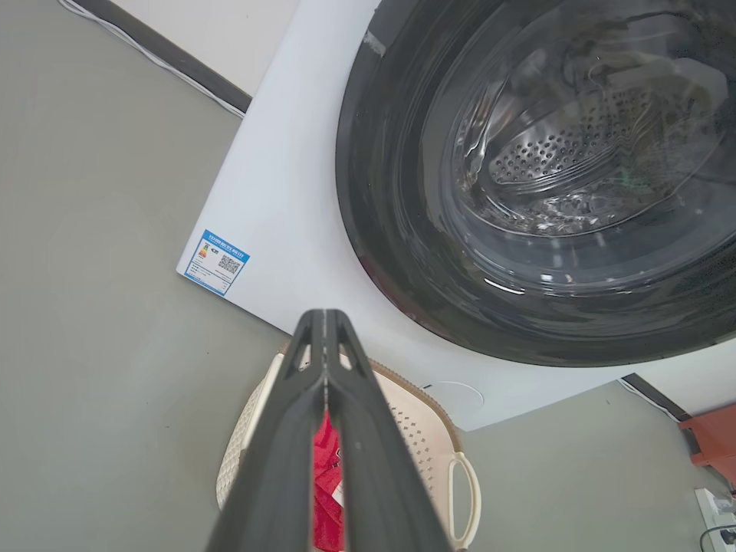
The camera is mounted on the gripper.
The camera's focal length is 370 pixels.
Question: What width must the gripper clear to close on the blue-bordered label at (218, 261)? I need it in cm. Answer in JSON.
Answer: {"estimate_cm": 6.8}

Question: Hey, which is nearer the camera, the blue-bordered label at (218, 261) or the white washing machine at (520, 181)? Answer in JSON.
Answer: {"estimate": "white washing machine"}

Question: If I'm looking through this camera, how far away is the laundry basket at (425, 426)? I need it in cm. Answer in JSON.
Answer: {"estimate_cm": 54.0}

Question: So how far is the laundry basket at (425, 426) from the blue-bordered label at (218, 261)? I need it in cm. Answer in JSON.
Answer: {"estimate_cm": 38.3}

